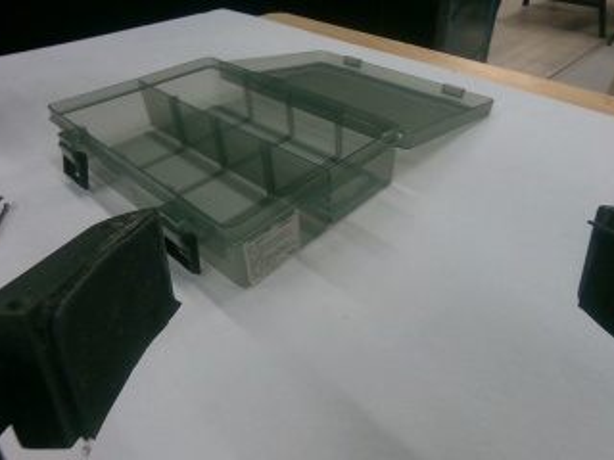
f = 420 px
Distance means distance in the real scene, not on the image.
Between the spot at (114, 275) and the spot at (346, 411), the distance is 4.7 inches.
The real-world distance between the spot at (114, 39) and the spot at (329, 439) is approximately 23.7 inches.
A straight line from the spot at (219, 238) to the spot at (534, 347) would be 5.8 inches long.
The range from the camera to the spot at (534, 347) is 6.8 inches.
